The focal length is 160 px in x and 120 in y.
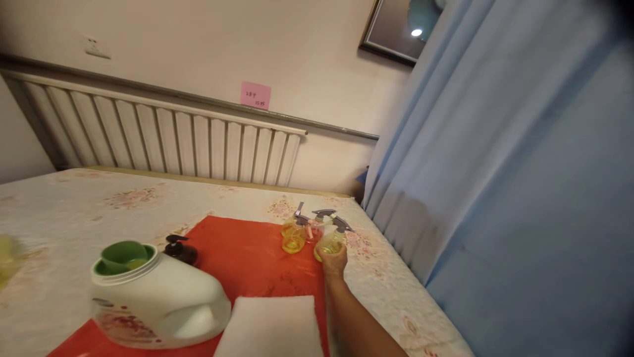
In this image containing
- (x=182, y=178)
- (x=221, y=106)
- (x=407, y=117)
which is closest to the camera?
(x=407, y=117)

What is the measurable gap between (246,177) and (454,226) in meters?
1.095

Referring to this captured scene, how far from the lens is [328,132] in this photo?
0.961 metres

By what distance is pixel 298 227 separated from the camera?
20.35 inches

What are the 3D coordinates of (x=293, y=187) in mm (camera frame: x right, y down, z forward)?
(-174, 81, 1194)

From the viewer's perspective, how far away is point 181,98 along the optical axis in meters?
0.762

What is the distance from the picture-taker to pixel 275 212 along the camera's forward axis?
31.11 inches

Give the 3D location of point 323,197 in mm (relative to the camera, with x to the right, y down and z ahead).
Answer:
(51, 168, 1062)

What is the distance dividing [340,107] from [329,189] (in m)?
0.776

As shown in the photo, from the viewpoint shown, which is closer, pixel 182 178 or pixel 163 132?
pixel 163 132

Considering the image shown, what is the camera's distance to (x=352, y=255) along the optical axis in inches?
24.22

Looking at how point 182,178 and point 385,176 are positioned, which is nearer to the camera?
point 385,176

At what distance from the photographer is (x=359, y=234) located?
748 mm

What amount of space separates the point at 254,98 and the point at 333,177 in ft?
2.627

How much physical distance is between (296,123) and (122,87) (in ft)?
2.572

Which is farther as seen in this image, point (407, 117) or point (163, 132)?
point (163, 132)

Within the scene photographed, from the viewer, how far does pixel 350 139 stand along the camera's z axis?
101.8 cm

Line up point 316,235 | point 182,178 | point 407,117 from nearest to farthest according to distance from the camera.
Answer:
1. point 316,235
2. point 407,117
3. point 182,178

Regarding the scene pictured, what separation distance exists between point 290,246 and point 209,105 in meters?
0.944

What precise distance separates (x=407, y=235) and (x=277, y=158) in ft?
2.862

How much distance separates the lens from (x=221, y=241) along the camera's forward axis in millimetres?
549

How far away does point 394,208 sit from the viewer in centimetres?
75.6

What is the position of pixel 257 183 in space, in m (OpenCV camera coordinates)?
(-0.412, 0.045, 1.122)
